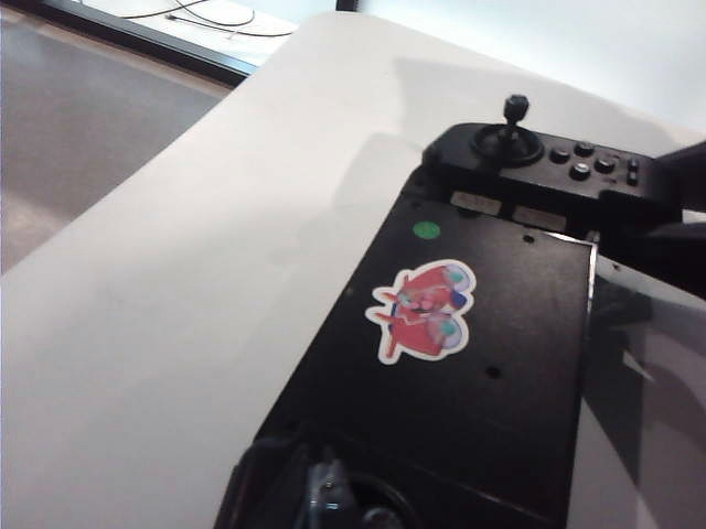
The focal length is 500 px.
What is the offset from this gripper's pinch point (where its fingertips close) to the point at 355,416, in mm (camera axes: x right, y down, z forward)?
(7, 2, 38)

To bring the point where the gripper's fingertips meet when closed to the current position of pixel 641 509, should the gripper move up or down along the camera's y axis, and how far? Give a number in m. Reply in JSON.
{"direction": "down", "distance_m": 0.043}

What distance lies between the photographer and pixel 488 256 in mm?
190

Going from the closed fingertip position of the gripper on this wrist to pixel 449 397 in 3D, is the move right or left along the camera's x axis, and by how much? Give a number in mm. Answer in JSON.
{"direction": "right", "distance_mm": 34}

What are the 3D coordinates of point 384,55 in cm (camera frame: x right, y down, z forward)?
(1.6, -15.3, 36.5)

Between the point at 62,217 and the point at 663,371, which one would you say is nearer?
the point at 663,371

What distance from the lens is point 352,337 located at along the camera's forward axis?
0.154 metres

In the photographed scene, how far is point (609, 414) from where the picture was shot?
18.9 centimetres

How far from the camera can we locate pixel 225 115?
0.277 m

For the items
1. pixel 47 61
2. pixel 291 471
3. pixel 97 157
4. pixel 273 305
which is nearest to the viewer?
pixel 291 471

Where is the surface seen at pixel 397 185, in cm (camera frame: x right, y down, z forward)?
(1.9, -4.2, 26.3)

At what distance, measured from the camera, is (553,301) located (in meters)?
0.179

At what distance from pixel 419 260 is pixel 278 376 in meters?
0.065

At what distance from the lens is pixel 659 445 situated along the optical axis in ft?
0.604

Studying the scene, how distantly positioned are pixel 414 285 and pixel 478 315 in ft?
0.078

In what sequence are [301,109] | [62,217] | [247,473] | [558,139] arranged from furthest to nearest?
[62,217] → [301,109] → [558,139] → [247,473]

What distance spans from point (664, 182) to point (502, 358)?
0.374 ft

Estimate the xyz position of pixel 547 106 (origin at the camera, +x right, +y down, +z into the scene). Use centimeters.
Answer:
(13.4, -11.5, 36.3)

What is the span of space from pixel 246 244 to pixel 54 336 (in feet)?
0.253

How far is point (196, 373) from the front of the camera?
0.553 feet

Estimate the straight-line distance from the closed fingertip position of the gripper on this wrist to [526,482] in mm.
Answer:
64

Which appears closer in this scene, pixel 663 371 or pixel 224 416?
pixel 224 416

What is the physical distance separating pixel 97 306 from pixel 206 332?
0.039m

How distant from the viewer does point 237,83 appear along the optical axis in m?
1.568

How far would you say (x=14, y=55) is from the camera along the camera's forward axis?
1.494 meters

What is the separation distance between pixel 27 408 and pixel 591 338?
209mm

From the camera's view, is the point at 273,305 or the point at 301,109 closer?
the point at 273,305
